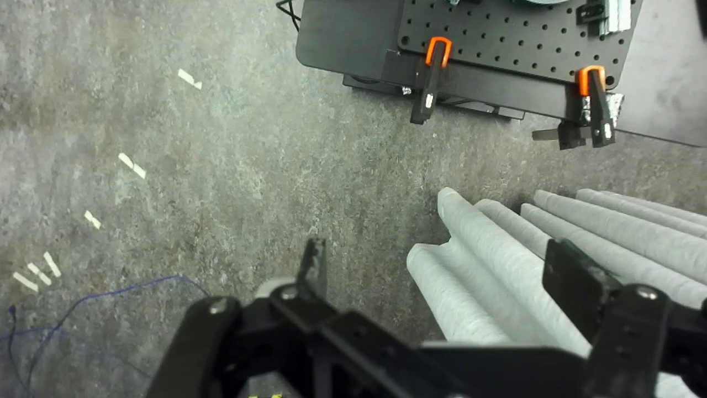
can see the black desk ... yes
lens-to-spot at (146, 376) distance (m) ... 1.65
true distance the dark grey floor located at (221, 143) to the spot at (325, 155) (m) ... 0.39
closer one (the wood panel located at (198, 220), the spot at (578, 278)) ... not found
